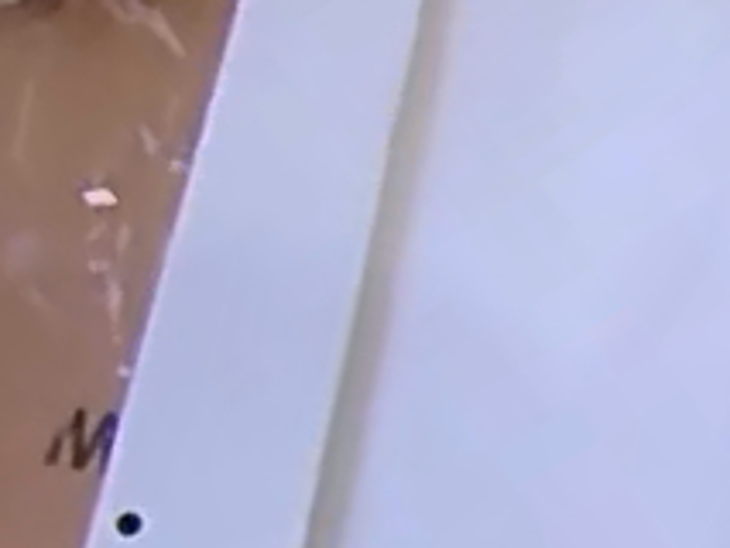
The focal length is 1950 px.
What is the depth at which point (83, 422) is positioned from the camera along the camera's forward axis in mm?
391

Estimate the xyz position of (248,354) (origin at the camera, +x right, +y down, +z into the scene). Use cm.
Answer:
(-2.2, 1.6, 37.8)

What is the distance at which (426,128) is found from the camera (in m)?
0.41

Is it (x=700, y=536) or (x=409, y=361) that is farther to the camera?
(x=409, y=361)

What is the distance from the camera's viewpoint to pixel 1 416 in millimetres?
391

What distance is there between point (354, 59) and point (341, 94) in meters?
0.01

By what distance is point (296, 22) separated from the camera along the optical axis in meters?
0.42

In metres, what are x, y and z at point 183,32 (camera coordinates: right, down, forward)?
(-0.041, -0.055, 0.443)

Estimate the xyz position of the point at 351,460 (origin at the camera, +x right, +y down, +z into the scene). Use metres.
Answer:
(-0.003, 0.036, 0.373)

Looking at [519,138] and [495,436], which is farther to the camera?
[519,138]

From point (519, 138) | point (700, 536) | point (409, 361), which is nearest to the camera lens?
point (700, 536)

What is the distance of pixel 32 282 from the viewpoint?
0.41 metres

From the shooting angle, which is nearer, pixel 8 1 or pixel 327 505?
pixel 327 505

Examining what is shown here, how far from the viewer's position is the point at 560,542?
0.36 metres

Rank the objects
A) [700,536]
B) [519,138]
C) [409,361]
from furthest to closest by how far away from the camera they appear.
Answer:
[519,138] > [409,361] > [700,536]

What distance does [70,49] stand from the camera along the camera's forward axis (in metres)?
0.43

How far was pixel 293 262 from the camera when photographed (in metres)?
0.39

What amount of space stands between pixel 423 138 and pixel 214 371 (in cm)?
7.2

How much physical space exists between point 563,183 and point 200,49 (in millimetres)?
88

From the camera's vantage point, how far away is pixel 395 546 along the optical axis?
14.30 inches

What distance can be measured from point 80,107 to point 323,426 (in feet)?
0.33

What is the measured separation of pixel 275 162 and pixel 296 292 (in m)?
0.03

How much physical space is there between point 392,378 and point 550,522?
0.143 ft
